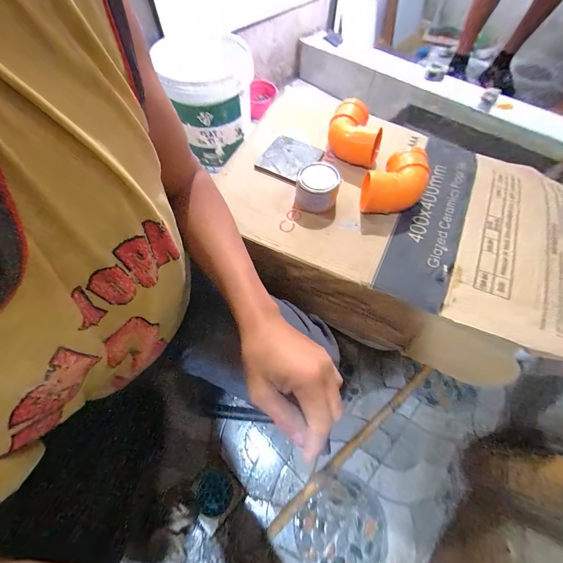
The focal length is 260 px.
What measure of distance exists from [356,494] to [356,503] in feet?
0.047

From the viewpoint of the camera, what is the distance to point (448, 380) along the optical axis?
2.039 ft

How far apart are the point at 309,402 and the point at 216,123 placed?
2.893 ft

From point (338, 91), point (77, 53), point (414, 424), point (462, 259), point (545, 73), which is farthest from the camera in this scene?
point (545, 73)

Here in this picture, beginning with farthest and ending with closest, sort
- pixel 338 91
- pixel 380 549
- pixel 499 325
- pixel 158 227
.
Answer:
pixel 338 91 > pixel 380 549 > pixel 499 325 > pixel 158 227

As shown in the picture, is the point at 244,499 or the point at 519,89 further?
the point at 519,89

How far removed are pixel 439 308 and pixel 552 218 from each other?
260 millimetres

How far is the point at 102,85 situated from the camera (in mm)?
159

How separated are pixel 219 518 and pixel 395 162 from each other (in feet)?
2.391

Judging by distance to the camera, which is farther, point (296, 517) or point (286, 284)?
point (296, 517)

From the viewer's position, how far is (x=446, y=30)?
4.993 ft

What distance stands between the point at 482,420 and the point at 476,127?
99.6cm

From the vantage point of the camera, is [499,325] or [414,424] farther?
[414,424]

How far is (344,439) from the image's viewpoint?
570mm

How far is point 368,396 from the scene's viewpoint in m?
0.616

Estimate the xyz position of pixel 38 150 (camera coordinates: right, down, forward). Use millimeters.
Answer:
(-130, -70, 136)

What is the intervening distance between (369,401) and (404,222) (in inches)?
16.57

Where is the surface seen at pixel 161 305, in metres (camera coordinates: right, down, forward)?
(-0.139, 0.028, 0.297)

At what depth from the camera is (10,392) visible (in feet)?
0.541

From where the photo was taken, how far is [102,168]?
162 mm

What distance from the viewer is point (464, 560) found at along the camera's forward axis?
1.377 feet

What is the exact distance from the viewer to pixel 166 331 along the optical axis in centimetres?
33.2

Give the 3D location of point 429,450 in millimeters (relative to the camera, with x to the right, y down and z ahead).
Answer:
(316, 361, 561)
